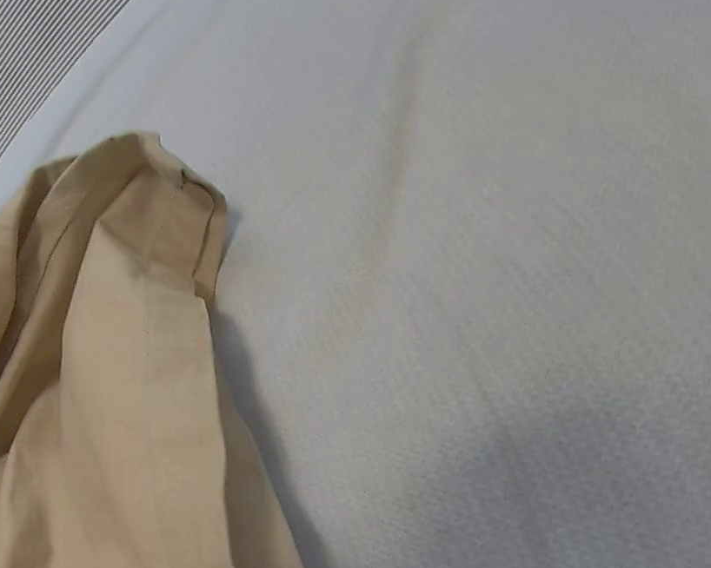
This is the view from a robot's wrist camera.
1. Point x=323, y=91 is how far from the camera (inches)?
8.4 in
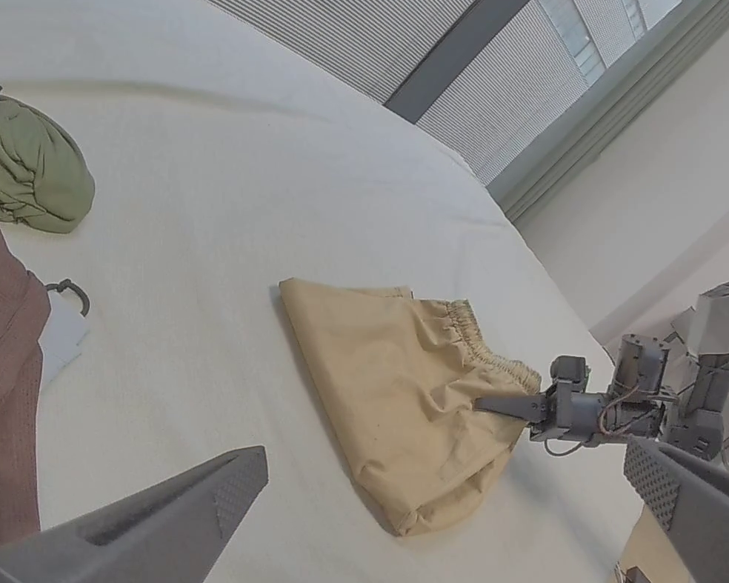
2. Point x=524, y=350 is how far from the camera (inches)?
27.2 in
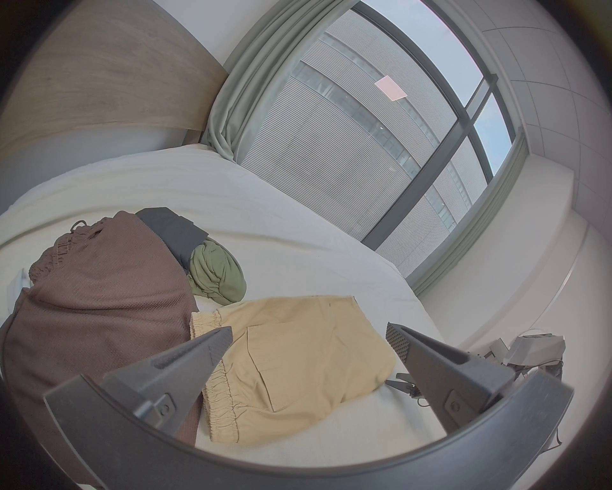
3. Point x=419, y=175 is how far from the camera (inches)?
49.1 in
